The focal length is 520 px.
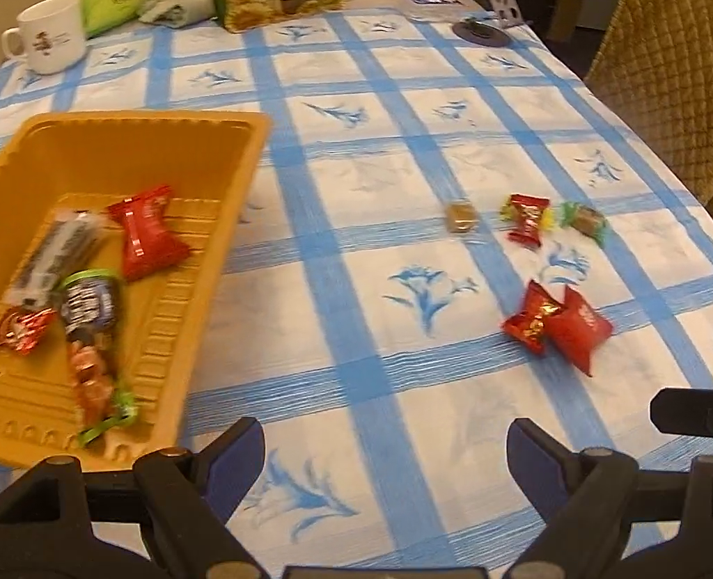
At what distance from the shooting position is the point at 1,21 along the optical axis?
40.68 inches

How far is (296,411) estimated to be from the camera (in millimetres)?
283

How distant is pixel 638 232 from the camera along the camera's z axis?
409 millimetres

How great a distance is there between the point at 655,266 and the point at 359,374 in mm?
270

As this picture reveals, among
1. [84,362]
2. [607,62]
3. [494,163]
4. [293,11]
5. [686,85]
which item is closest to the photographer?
[84,362]

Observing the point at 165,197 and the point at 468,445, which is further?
the point at 165,197

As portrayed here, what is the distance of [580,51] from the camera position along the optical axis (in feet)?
8.496

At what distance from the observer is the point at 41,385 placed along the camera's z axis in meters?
0.275

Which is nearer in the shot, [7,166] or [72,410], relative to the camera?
[72,410]

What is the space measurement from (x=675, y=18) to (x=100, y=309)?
1.034 meters

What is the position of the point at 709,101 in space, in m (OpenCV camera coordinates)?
(0.633, -0.348, 0.737)

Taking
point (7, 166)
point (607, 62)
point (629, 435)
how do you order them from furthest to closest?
point (607, 62) > point (7, 166) > point (629, 435)

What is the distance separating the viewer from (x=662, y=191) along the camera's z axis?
0.455 metres

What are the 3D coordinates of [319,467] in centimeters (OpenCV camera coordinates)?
(-2.0, 9.4, 26.3)

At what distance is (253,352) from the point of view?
30.5cm

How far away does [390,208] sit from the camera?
0.397m

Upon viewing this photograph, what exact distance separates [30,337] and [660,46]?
42.32 inches

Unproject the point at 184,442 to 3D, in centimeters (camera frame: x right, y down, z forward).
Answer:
(-9.5, 8.3, 26.5)

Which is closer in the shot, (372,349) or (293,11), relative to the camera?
(372,349)

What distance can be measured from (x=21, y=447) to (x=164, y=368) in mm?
112

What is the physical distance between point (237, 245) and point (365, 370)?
13.3 centimetres

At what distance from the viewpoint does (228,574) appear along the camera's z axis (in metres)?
0.059

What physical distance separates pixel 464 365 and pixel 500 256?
0.104 meters
